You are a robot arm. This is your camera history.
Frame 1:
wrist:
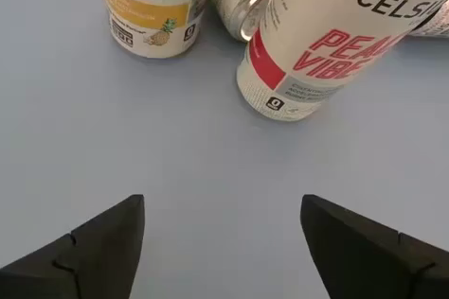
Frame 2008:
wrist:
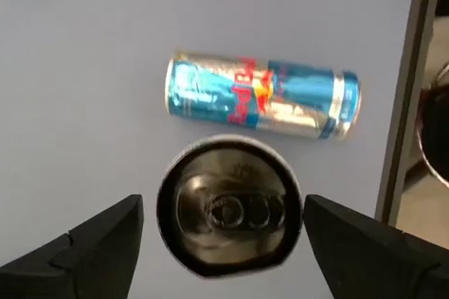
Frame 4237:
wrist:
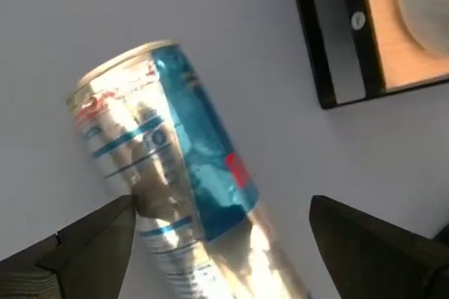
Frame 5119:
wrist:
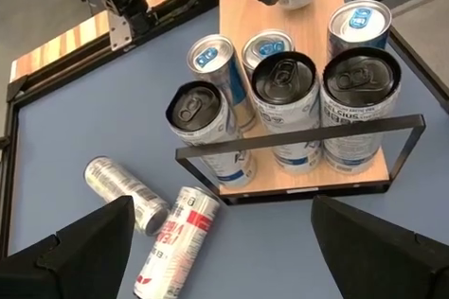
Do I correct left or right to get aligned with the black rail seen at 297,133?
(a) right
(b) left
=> a
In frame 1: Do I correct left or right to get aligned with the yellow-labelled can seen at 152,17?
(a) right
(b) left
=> b
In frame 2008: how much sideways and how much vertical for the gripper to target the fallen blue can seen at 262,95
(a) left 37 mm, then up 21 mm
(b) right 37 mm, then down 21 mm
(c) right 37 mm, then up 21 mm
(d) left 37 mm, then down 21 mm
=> c
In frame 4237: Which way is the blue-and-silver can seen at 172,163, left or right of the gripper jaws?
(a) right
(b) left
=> b
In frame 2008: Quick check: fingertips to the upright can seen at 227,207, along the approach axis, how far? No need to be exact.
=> 7 mm
